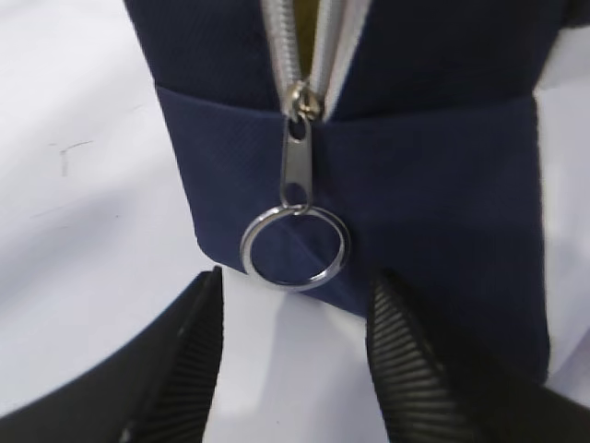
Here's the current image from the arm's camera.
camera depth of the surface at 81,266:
23.2 centimeters
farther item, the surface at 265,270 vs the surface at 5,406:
the surface at 5,406
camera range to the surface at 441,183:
11.0 centimeters
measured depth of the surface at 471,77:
9.5 centimeters
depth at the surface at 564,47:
9.8 centimeters
